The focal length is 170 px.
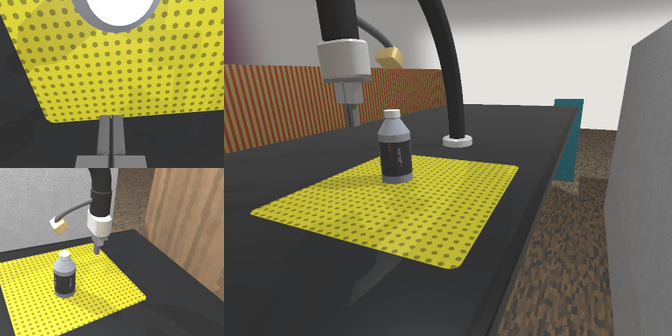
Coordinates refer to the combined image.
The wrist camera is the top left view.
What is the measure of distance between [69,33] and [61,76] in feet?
0.225

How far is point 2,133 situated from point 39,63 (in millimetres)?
185

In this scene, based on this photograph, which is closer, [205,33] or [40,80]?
[205,33]

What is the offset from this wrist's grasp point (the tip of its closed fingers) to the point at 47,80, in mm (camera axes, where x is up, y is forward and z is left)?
(36, 122, 99)

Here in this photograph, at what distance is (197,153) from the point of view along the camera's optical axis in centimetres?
37.4

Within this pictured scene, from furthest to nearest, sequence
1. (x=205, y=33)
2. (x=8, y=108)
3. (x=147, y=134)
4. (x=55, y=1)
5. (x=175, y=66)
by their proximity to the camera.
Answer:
(x=147, y=134) → (x=8, y=108) → (x=175, y=66) → (x=205, y=33) → (x=55, y=1)

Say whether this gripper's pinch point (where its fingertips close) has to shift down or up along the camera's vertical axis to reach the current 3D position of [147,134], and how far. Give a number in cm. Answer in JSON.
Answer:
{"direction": "down", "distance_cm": 7.2}

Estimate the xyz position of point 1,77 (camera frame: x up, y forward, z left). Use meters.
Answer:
(0.010, 0.253, 0.167)

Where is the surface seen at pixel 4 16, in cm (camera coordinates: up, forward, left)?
(8.3, 20.4, 13.2)

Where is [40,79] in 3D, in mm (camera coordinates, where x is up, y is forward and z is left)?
(7, 256, 110)

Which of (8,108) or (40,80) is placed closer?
(40,80)

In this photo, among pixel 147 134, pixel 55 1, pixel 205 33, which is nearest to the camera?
pixel 55 1

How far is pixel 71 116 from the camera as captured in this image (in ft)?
0.986

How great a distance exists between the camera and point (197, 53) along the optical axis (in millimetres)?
237

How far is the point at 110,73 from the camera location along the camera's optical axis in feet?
0.829

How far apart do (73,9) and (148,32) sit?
0.326ft

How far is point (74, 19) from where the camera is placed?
0.208 m

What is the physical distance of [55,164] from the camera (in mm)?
385

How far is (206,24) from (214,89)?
0.373 feet

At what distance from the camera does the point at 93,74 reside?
252 mm

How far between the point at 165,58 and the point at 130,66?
0.167 ft

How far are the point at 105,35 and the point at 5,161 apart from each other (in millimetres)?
367

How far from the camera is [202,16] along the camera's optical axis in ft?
0.686

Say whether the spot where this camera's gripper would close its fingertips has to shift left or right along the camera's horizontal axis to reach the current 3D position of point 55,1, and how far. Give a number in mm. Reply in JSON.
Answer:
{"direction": "left", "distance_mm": 66}

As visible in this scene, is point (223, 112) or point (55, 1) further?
point (223, 112)

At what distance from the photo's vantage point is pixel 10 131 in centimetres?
32.1

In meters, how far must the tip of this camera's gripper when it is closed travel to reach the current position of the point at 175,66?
0.158
